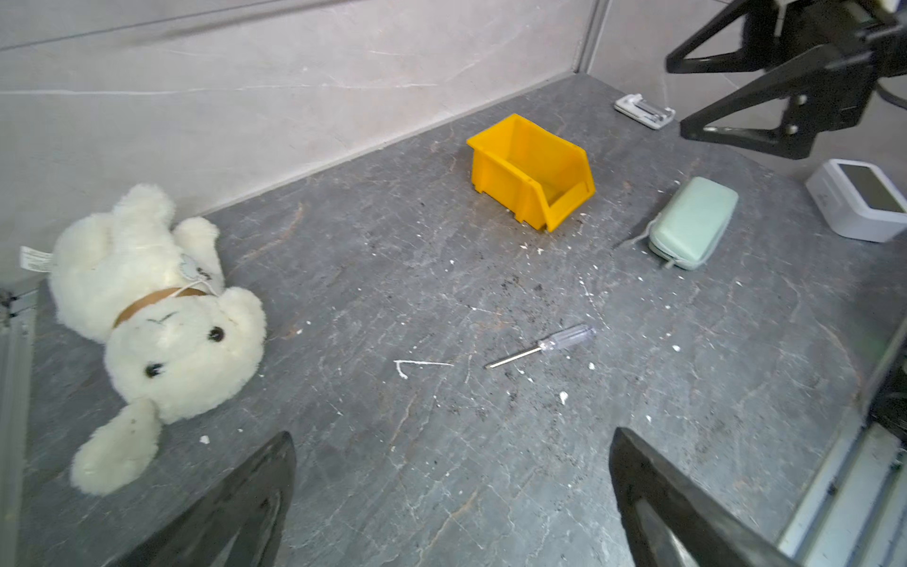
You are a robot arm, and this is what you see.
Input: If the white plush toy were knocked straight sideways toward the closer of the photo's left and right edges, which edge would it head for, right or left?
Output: Left.
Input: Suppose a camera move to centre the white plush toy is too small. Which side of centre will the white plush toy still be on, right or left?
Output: Left.
